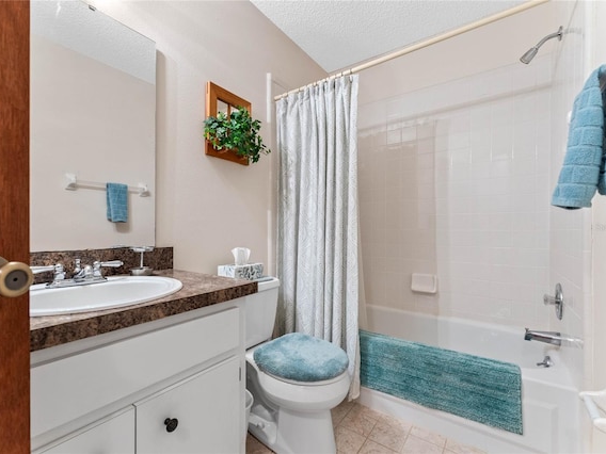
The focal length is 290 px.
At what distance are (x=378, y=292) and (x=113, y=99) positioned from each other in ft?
7.05

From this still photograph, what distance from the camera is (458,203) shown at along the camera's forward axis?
82.7 inches

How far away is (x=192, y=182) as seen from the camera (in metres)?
1.44

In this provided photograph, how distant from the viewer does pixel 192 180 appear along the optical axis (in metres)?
1.44

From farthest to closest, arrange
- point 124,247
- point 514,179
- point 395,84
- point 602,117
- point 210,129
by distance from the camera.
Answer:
point 395,84
point 514,179
point 210,129
point 124,247
point 602,117

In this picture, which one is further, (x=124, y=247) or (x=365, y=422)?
(x=365, y=422)

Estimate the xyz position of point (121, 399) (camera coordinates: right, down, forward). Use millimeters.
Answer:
(-444, 419, 681)

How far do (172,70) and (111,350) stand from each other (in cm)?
127

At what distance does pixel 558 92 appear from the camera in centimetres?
158

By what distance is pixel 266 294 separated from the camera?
149 cm

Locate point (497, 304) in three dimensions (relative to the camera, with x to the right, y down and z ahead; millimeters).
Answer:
(1295, 516, 1967)

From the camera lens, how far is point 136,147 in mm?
1216

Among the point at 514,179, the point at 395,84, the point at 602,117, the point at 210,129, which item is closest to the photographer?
the point at 602,117

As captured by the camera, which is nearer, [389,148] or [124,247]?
[124,247]

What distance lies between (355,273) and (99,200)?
1.26m

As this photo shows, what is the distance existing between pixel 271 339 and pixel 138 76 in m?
1.46

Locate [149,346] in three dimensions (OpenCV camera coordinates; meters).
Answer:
(-0.40, 0.31, 0.73)

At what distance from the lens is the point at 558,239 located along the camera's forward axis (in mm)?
1575

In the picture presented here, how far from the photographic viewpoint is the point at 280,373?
1211mm

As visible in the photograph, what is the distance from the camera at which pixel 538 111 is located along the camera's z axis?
72.7 inches

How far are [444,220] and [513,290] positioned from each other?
0.61 meters

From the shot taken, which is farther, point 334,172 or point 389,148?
point 389,148

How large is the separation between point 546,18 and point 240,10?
188 cm
